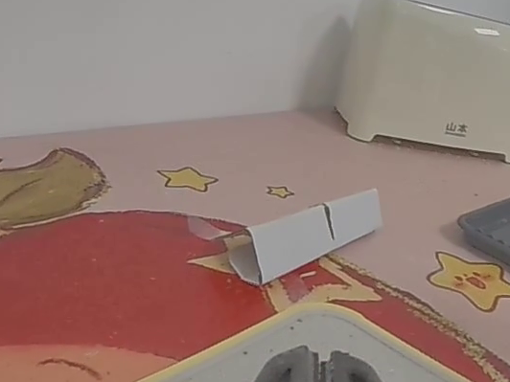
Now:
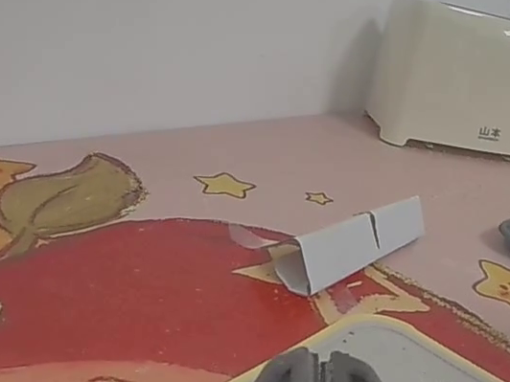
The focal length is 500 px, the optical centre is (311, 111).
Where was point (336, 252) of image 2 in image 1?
[289, 243]
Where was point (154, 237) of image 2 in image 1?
[113, 229]
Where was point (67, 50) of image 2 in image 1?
[33, 47]
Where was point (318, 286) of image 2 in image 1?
[270, 276]
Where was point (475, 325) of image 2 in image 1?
[426, 315]
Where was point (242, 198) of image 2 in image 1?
[203, 192]
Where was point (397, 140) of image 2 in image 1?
[364, 135]
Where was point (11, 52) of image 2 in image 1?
out of view
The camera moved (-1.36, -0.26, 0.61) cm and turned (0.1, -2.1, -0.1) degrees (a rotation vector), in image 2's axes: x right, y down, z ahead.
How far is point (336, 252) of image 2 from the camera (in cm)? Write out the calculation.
Same point in image 1: (289, 243)
Lens distortion: small
Without the rotation = (289, 243) rotated by (-0.1, 2.1, 0.1) degrees = (307, 244)
Shift in x = 307 - 336 = -29 px
Pixels from centre = 307 - 311 = -4 px
Depth = (focal length * move right - pixels from centre * move ahead) / shift = (500 * (-1.36) - (-4) * 0.61) / (-29) = (-680 - (-2.44)) / (-29) = -677.56 / (-29) = 23.4 cm
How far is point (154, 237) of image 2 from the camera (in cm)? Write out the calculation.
Same point in image 1: (113, 229)
Lens distortion: too large to triangulate
Estimated depth ≈ 23.6 cm
